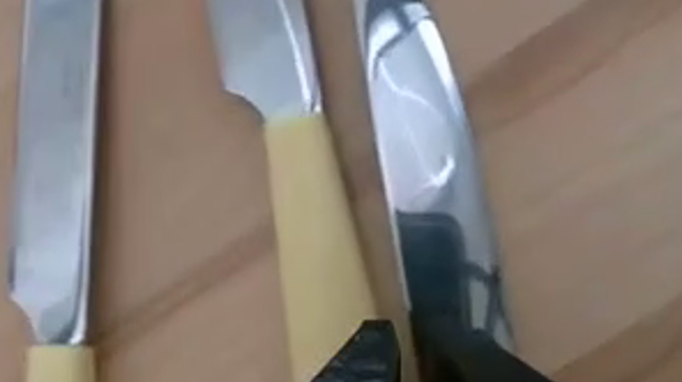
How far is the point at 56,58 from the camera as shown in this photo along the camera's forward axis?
0.13 metres

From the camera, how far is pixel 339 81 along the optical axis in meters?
0.13

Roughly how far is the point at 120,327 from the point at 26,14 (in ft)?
0.19

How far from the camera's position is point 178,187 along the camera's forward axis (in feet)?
0.42

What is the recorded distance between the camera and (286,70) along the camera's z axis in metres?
0.12

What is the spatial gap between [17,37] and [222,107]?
4.2 centimetres

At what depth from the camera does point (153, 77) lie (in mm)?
131

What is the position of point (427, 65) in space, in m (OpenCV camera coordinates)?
(0.014, -0.020, 0.120)

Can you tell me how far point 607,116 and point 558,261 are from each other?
2.5 cm

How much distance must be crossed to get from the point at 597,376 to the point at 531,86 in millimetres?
49

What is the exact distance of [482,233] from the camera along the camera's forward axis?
0.12 meters

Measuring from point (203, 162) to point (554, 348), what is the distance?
0.218 ft

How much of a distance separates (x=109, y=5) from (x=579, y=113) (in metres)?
0.08

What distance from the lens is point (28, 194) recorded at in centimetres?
12.8

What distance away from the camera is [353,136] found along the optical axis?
0.411 ft

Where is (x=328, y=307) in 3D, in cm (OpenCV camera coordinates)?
(-0.2, 1.9, 12.0)

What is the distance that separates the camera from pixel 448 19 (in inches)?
5.01

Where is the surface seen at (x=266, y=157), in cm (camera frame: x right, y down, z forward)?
(-1.3, -0.6, 12.8)
